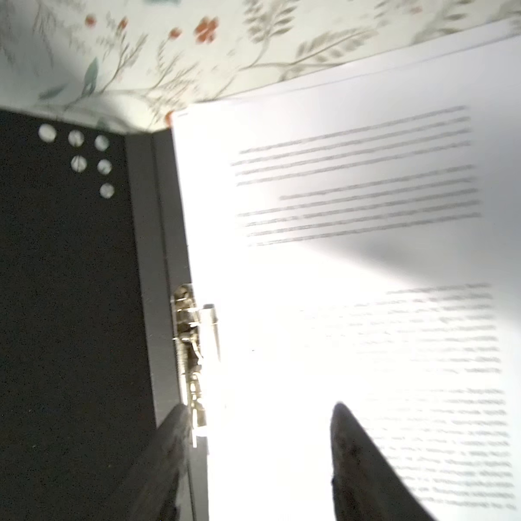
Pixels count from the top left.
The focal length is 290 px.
Query: Should the hand be moved left or right to match up with the files at (379, 215)?
Result: right
Query: The files at (379, 215): how far in front of the fingers, along the direction the hand points, in meters?
Result: 0.110
